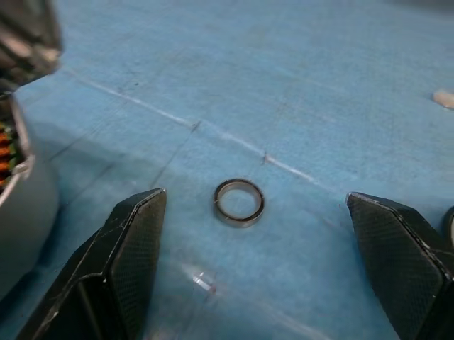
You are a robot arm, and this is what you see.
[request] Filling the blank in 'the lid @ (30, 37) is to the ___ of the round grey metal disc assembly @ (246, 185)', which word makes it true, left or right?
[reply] left
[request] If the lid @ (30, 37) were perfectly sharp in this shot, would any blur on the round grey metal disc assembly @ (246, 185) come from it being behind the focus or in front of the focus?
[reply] behind the focus
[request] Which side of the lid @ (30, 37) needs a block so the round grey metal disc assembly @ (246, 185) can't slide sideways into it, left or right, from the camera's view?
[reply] right
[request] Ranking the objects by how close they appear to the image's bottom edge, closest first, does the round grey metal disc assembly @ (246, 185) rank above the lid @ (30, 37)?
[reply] yes
